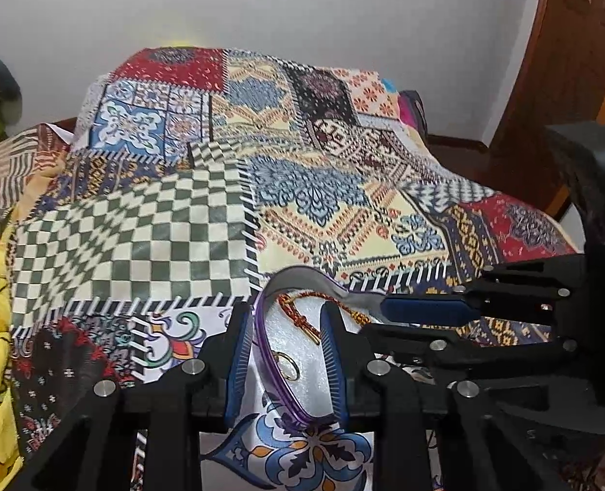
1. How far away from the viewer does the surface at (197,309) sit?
19.0 cm.
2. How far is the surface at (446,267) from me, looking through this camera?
24.5 cm.
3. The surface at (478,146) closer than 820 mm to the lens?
Nope.
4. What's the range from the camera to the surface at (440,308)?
15.0 cm.
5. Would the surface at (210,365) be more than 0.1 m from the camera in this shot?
Nope.
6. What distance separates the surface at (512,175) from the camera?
168.9 cm.
